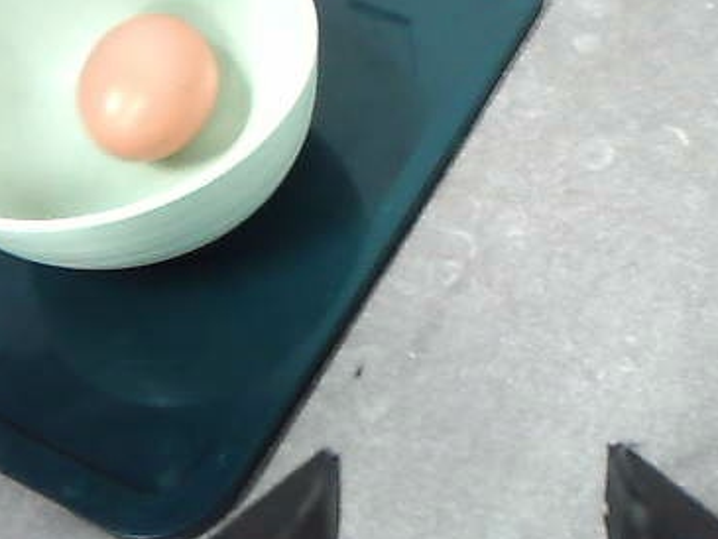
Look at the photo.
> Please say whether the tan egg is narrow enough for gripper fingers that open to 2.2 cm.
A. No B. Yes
A. No
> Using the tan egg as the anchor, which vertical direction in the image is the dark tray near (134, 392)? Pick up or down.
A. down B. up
A. down
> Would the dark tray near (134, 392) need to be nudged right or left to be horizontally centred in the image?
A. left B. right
B. right
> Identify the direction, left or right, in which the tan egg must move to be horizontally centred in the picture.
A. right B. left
A. right
